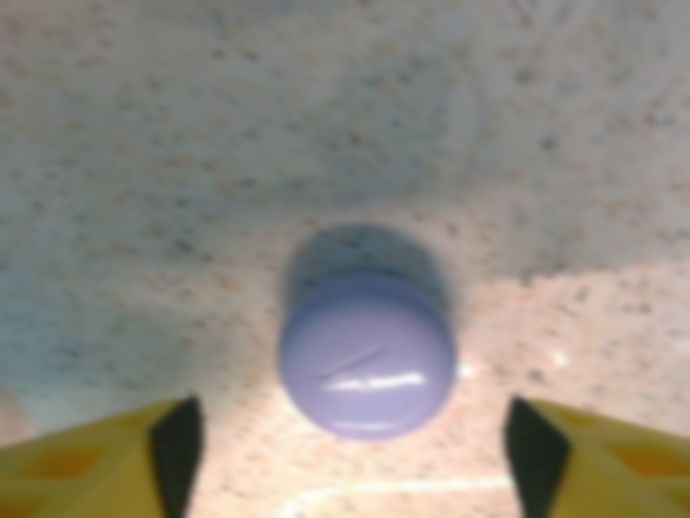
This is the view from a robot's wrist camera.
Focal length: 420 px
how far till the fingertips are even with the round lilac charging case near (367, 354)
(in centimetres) 1.8
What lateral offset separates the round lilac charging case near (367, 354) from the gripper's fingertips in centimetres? 0.4 to the right
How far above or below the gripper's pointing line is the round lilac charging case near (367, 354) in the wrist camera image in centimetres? 0.4 up
